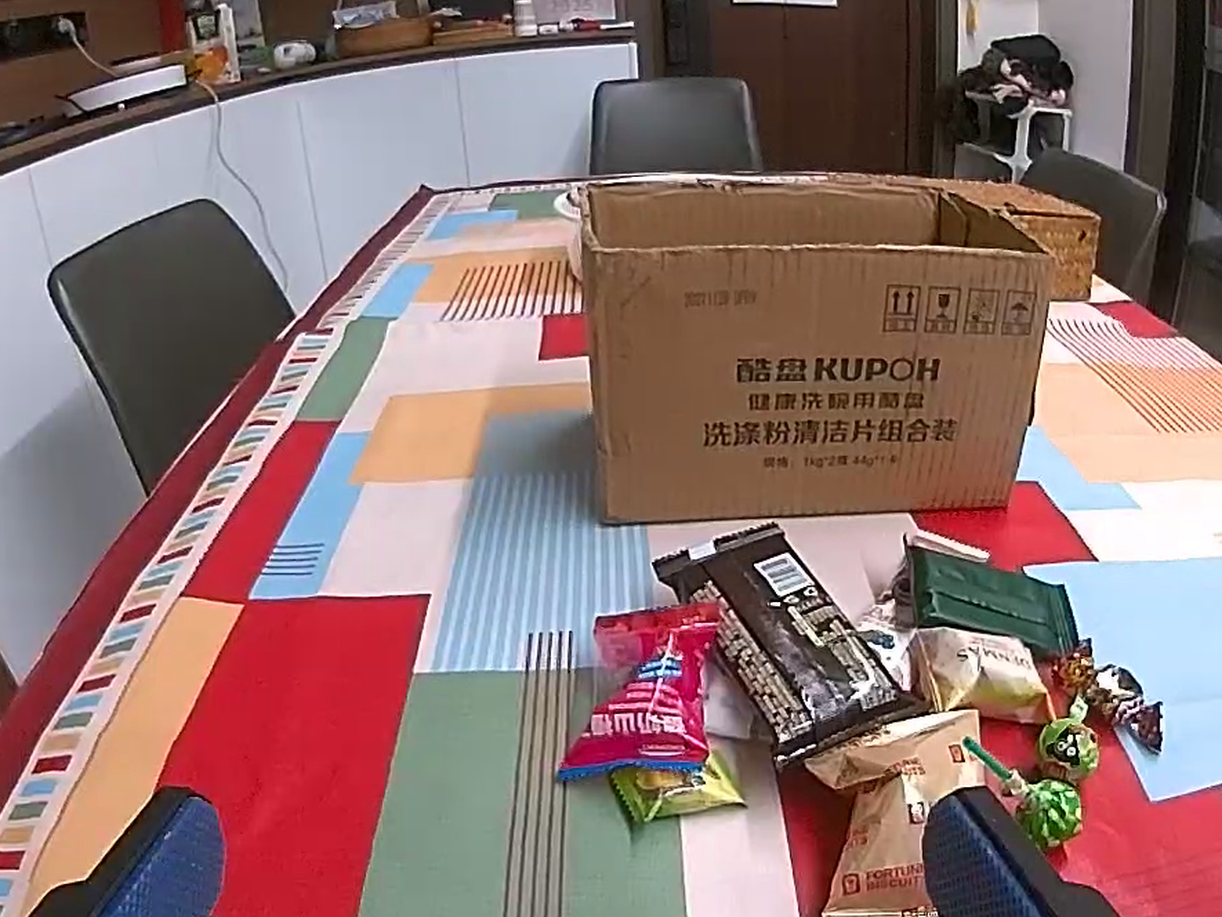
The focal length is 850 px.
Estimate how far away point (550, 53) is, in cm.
186.8
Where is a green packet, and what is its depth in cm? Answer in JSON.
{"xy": [655, 794], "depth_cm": 28.5}
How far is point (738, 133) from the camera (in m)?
1.742
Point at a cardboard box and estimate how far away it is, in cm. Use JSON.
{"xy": [771, 326], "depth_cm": 37.3}
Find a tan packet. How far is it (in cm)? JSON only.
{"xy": [909, 763], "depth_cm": 25.3}
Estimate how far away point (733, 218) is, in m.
0.478
